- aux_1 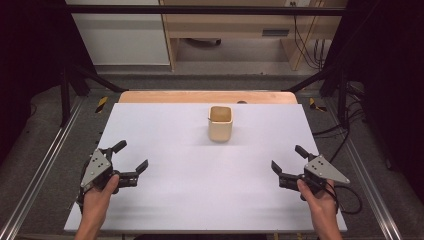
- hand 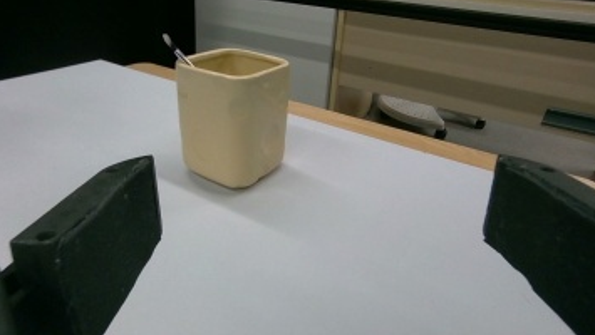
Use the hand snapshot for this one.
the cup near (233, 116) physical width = 95 millimeters
